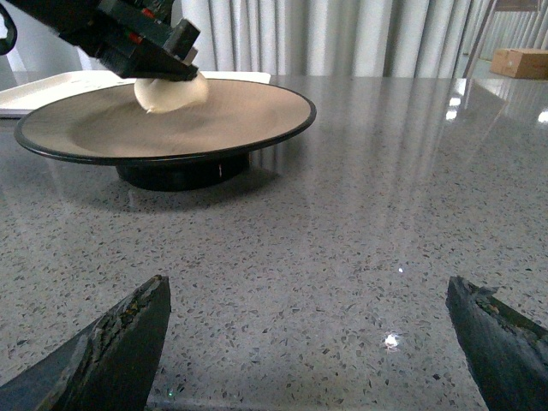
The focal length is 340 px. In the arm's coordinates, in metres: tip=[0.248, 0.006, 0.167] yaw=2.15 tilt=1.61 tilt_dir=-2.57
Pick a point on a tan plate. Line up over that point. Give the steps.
Tan plate: at (101, 126)
Where the gripper would land: (299, 393)
Offset right in the picture ≈ -0.157 m
Offset up in the picture ≈ 0.214 m
Picture right, in the arm's axes = (cos(yaw), sin(yaw)) = (cos(2.15), sin(2.15)) = (-0.547, 0.837)
Picture up, in the arm's axes = (-sin(yaw), cos(yaw)) = (-0.837, -0.547)
Move = offset right · picture right + offset up · picture up = -0.157 · (-0.547, 0.837) + 0.214 · (-0.837, -0.547) = (-0.093, -0.248) m
New position = tip + move = (0.248, 0.006) + (-0.093, -0.248) = (0.155, -0.242) m
Distance to move = √((-0.093)² + (-0.248)²) = 0.265 m
Lined up to begin with (within 0.02 m)? 0.265 ≥ 0.02, so no
